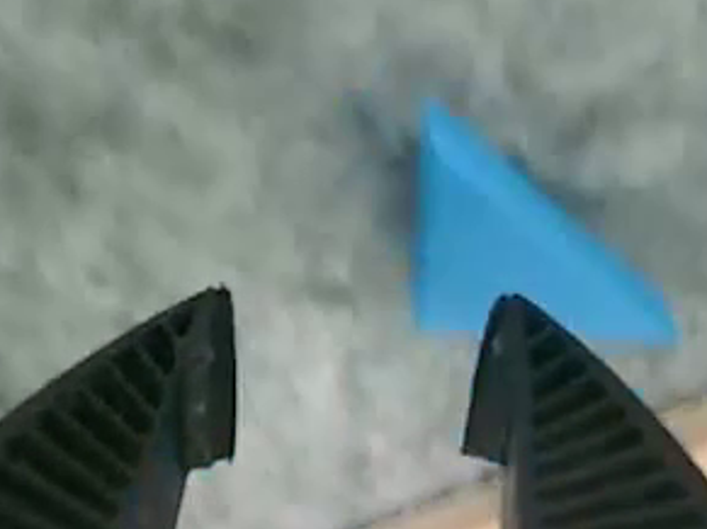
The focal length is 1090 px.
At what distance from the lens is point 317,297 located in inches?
5.99

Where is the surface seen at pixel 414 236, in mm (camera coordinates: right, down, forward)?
(8, -4, 148)

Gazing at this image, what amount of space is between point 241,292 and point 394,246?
2.2 centimetres

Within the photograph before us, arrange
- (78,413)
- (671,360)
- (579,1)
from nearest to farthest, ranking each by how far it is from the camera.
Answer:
(78,413) → (579,1) → (671,360)

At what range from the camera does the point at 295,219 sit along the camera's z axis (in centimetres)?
14.6

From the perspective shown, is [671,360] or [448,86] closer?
[448,86]

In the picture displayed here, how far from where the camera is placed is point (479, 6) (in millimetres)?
131

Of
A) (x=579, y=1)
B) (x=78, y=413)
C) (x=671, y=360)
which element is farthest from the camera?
(x=671, y=360)

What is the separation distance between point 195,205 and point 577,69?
0.171ft

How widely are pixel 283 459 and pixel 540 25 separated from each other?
0.249 feet

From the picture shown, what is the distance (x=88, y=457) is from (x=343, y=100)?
5.7 cm

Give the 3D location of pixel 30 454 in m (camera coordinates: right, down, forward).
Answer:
(-0.029, 0.017, 0.100)

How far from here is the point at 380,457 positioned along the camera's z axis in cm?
16.8

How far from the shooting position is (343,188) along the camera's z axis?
0.144 metres

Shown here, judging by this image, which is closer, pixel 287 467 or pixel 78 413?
pixel 78 413

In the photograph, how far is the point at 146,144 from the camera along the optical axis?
5.48 inches

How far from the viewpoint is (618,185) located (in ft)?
0.474

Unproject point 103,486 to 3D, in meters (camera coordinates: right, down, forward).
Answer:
(-0.022, 0.019, 0.097)

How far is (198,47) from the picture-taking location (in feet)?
0.436

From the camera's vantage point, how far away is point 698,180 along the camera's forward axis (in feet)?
0.473

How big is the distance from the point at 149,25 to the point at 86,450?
5.5 centimetres
